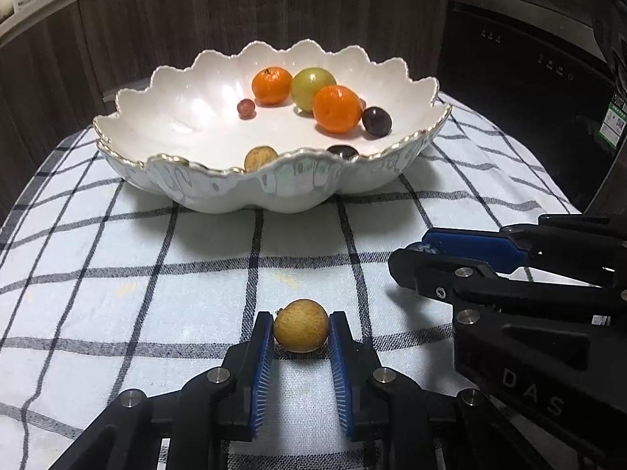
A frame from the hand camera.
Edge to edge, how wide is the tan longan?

2.2 cm

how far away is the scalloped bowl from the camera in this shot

14.2 cm

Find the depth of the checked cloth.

15.6 cm

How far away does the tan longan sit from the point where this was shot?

11.1 cm

